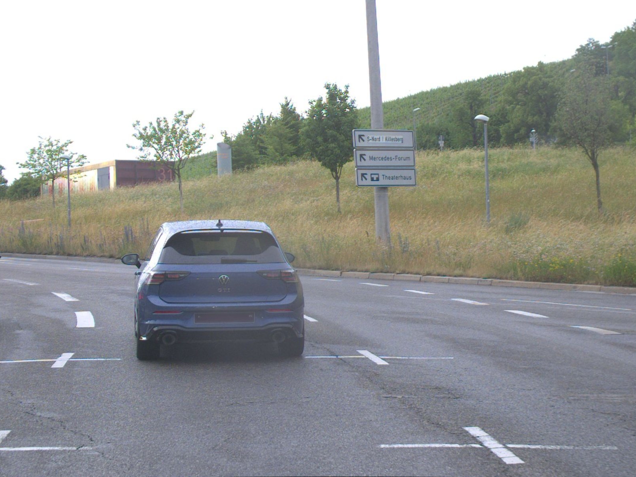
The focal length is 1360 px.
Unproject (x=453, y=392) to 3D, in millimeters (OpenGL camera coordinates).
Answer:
(1159, -1314, -11664)

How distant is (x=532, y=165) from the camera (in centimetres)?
6386

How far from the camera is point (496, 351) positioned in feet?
49.4

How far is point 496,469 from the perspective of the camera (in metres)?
8.10

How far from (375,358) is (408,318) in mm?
5639

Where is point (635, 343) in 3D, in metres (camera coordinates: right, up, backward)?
(3.69, -1.21, -15.81)

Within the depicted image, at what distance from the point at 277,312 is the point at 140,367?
59.5 inches

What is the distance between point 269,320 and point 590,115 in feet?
113

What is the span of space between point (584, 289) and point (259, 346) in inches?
598

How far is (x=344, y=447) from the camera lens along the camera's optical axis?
29.5 feet

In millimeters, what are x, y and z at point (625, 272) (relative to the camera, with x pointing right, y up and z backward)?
(6062, -671, -26793)

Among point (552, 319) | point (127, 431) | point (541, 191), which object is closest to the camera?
point (127, 431)

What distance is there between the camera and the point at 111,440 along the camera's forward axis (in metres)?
9.54

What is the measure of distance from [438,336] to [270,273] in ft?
13.5

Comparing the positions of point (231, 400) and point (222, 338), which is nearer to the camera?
point (231, 400)

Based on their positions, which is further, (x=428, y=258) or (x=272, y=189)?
(x=272, y=189)

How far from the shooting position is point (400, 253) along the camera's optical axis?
33.2 m

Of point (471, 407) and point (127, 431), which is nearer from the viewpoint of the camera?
point (127, 431)

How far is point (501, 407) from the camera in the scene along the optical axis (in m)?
10.8

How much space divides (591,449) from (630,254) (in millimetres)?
19103

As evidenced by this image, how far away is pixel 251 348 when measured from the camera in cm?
1316

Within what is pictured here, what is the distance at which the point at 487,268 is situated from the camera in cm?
3087

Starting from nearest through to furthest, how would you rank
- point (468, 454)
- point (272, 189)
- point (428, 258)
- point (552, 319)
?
point (468, 454) → point (552, 319) → point (428, 258) → point (272, 189)
